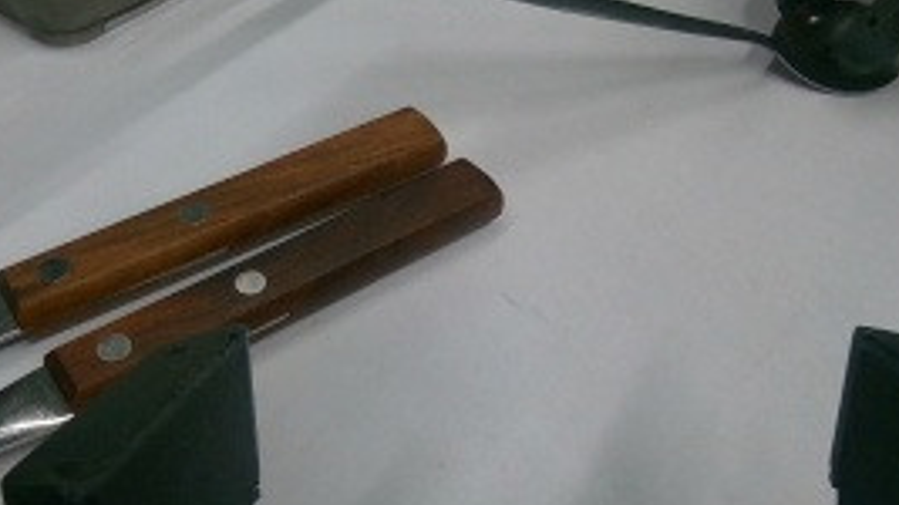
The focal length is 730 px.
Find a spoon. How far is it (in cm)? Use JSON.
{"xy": [823, 42], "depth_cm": 22.9}
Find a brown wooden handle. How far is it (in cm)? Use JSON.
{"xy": [65, 284], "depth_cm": 13.5}
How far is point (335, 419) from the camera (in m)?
0.138
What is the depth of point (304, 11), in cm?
21.3
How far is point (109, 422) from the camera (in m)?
0.069
